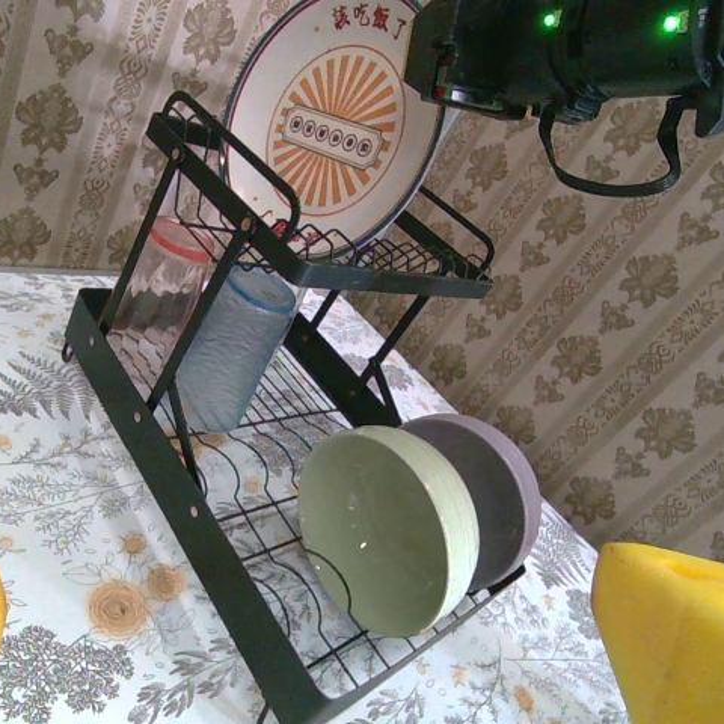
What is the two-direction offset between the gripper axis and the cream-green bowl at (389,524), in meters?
Right 0.084 metres; down 0.252 metres.
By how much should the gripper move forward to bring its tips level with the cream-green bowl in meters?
0.300 metres.
